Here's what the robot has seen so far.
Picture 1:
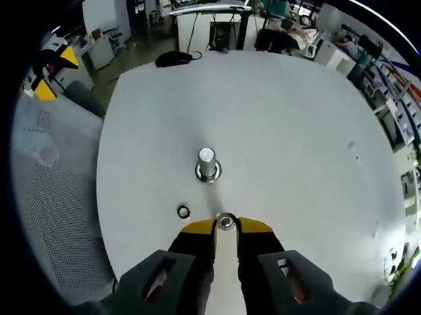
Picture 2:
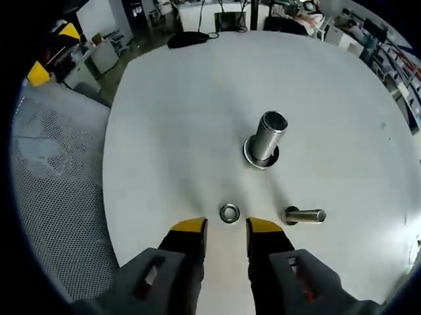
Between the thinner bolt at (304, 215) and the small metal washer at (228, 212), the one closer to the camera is the thinner bolt.
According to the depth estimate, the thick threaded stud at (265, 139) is 9.8 cm from the camera.
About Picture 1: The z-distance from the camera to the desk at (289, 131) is 24.8 cm.
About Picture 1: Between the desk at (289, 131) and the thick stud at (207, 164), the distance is 18.9 cm.
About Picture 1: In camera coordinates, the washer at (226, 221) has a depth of 12.2 cm.
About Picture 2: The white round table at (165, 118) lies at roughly 17.3 cm from the camera.
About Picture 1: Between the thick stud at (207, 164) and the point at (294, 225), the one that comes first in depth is the thick stud at (207, 164).
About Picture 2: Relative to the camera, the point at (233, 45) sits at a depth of 25.1 cm.
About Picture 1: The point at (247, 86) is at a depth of 29.3 cm.
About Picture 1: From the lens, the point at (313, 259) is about 15.0 cm away.
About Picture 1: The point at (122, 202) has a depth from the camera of 16.9 cm.
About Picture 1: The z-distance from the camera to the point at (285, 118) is 26.1 cm.
